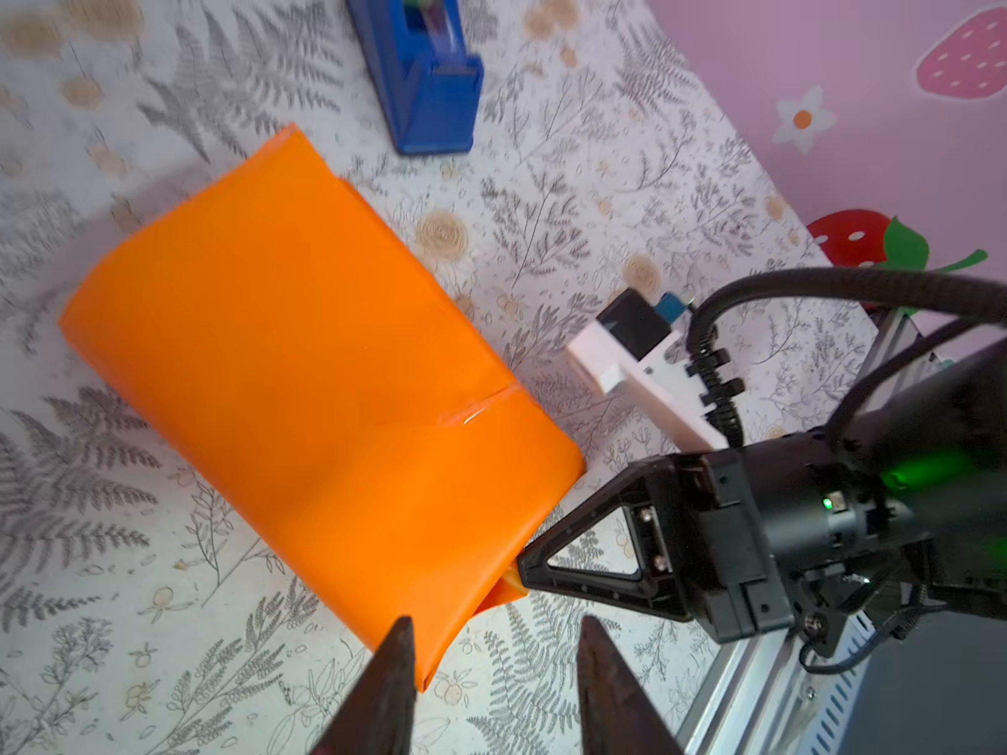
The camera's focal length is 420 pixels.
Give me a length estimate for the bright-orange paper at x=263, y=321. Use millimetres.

I make the bright-orange paper at x=263, y=321 about 232 mm.

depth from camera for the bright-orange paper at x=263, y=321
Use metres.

Looks like 0.188 m.

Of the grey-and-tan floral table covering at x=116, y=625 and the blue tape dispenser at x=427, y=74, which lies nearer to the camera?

Should be the grey-and-tan floral table covering.

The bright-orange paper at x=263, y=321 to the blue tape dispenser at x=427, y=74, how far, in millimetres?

Roughly 184 mm in a straight line.

